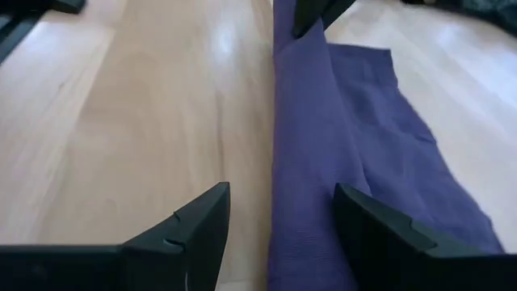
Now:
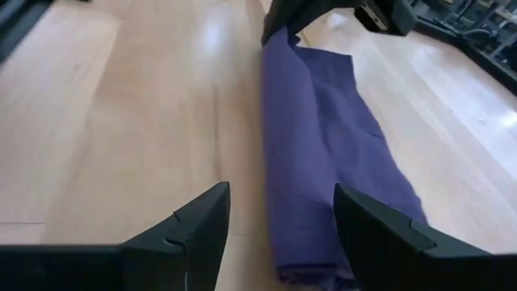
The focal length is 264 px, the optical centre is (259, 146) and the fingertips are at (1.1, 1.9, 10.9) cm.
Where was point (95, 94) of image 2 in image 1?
[81, 113]
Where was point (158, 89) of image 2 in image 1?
[154, 100]
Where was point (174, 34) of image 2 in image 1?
[174, 39]
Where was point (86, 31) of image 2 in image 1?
[74, 45]
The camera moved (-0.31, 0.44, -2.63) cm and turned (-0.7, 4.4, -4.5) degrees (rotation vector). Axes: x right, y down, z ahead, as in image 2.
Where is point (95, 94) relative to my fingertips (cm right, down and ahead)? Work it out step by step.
In image 1: (81, 113)
Lens distortion: small
Without the rotation = (81, 113) rotated by (0.7, -4.4, 4.5) degrees = (53, 92)
Shift in x = 53 - 95 = -42 px
Pixels from centre = 53 - 259 = -206 px
Depth = (focal length × move right - pixels from centre × move ahead) / shift = (264 × (-0.31) - (-206) × (-2.63)) / (-42) = (-81.84 - 541.78) / (-42) = -623.62 / (-42) = 14.8 cm
Right of the camera = (x - centre x) × depth / focal length = (95 - 259) × 14.8 / 264 = -9.2 cm
Down from the camera = (y - centre y) × depth / focal length = (94 - 146) × 14.8 / 264 = -2.9 cm
Offset = (right, down, depth) - fingertips = (-9.2, -2.9, 14.8) - (1.1, 1.9, 10.9) = (-10.3, -4.8, 3.9) cm
Between the fingers? no
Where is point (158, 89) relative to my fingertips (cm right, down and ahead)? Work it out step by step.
In image 1: (154, 100)
Lens distortion: small
Without the rotation = (154, 100) rotated by (0.7, -4.4, 4.5) degrees = (134, 86)
Shift in x = 134 - 158 = -24 px
Pixels from centre = 134 - 259 = -125 px
Depth = (focal length × move right - pixels from centre × move ahead) / shift = (264 × (-0.31) - (-125) × (-2.63)) / (-24) = (-81.84 - 328.75) / (-24) = -410.59 / (-24) = 17.1 cm
Right of the camera = (x - centre x) × depth / focal length = (158 - 259) × 17.1 / 264 = -6.5 cm
Down from the camera = (y - centre y) × depth / focal length = (89 - 146) × 17.1 / 264 = -3.7 cm
Offset = (right, down, depth) - fingertips = (-6.5, -3.7, 17.1) - (1.1, 1.9, 10.9) = (-7.6, -5.6, 6.2) cm
Between the fingers? no
